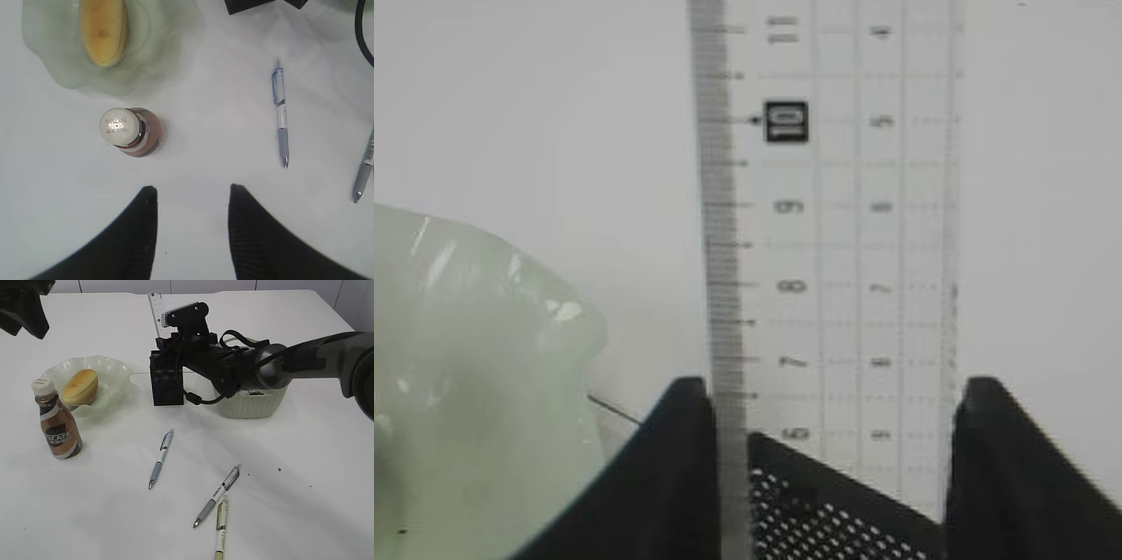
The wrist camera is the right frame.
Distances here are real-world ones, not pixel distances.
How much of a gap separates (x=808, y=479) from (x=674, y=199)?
0.348 metres

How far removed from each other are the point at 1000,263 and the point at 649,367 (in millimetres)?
166

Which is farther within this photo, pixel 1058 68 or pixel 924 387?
pixel 1058 68

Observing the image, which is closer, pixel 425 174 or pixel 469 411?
pixel 469 411

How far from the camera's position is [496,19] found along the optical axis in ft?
2.167

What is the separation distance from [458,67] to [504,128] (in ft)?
0.318

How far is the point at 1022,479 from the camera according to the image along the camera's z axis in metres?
0.089

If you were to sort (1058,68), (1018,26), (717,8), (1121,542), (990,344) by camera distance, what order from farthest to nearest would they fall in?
1. (1018,26)
2. (1058,68)
3. (990,344)
4. (717,8)
5. (1121,542)

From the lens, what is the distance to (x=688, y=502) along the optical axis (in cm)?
9.4

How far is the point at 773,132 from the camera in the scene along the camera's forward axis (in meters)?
0.109

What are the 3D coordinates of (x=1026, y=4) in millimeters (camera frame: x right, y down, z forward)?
(218, -217, 701)

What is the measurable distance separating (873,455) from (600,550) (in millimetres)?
49

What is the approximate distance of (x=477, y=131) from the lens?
52.1 cm

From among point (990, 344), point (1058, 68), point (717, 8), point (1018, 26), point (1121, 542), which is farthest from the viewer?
point (1018, 26)

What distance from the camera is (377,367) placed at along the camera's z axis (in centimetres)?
34.3

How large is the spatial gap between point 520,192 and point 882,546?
37.5cm

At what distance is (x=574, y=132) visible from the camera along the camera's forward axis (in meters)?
0.522

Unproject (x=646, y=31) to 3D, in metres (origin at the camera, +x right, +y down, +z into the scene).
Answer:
(-0.070, -0.174, 0.647)

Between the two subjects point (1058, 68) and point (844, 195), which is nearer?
point (844, 195)

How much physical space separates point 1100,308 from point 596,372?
21.0 centimetres

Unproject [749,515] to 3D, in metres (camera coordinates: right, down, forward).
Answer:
(0.000, 0.031, 0.127)

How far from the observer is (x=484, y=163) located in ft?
1.613

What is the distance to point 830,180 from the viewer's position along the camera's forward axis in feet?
0.361
